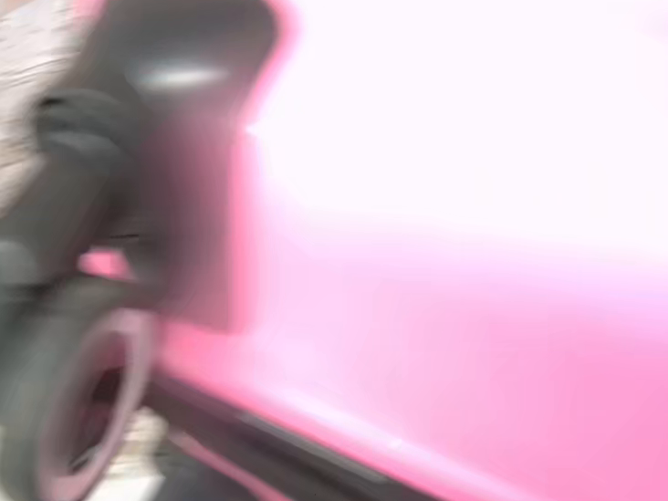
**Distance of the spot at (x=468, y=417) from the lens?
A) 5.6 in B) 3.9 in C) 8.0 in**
A

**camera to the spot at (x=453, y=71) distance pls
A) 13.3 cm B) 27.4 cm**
A

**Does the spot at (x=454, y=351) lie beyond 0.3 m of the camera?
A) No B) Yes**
A

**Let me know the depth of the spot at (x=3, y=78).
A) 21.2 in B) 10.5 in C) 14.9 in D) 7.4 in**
A

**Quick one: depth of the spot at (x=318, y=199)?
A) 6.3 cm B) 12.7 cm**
B

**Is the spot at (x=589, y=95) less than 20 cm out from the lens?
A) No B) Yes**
B

